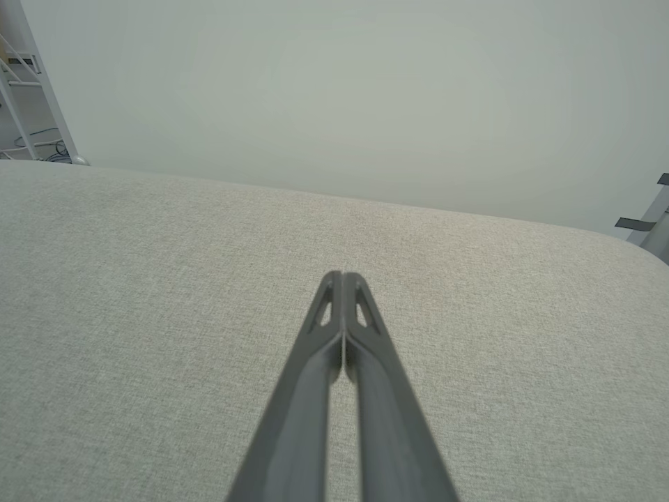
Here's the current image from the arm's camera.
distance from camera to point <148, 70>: 607 mm
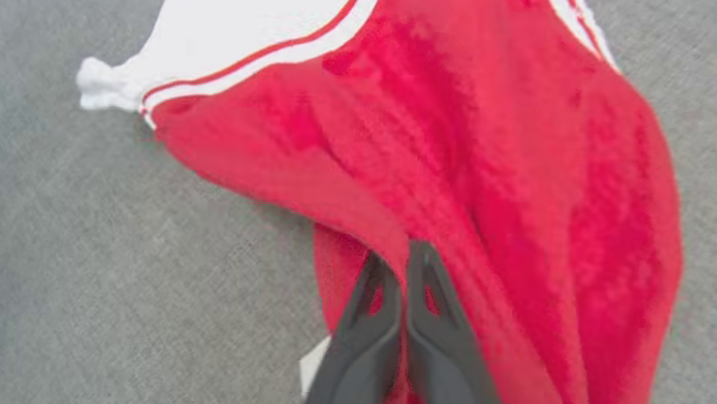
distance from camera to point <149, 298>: 192 mm
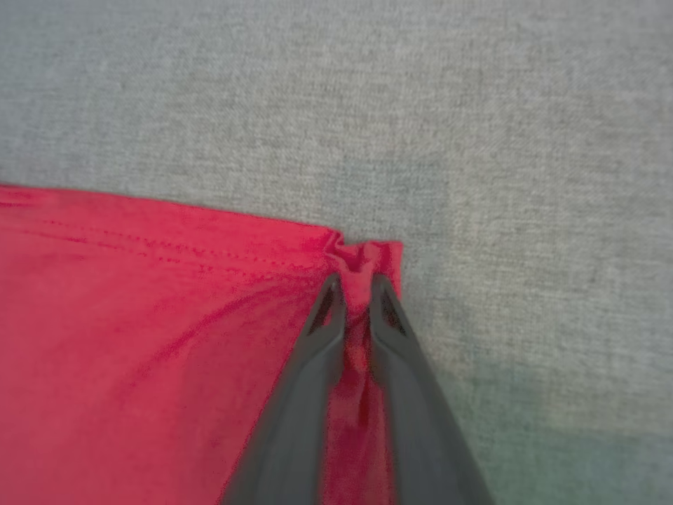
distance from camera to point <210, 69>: 139 mm
